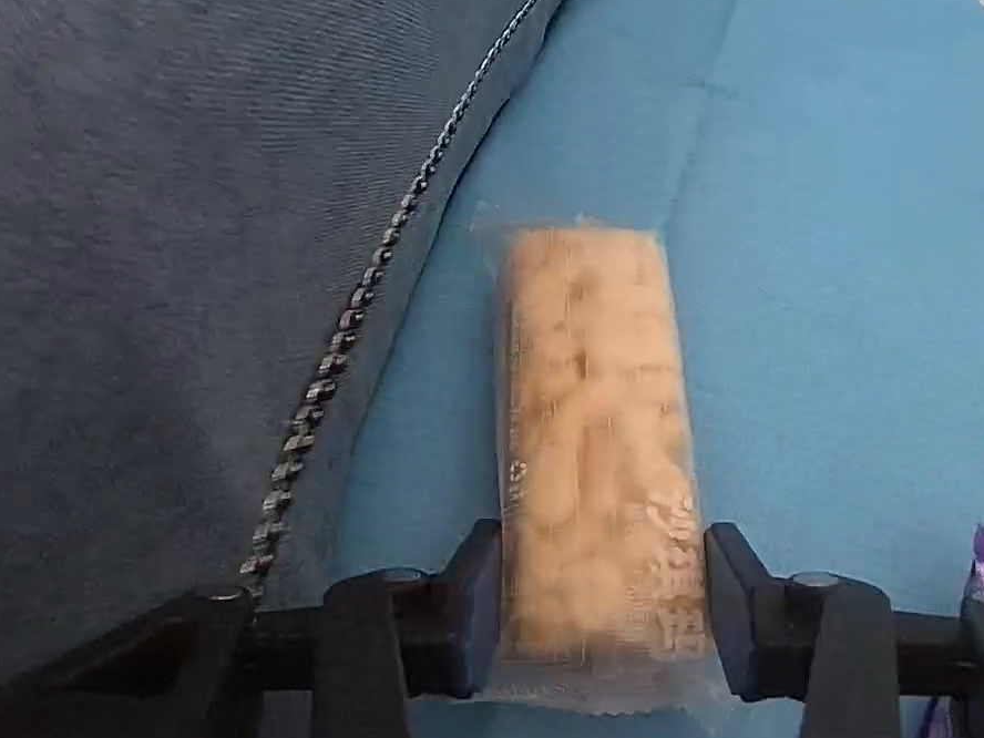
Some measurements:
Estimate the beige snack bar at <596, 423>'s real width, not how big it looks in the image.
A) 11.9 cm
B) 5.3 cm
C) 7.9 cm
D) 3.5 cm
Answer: D
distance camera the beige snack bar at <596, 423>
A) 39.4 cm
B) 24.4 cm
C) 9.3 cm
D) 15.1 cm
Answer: D
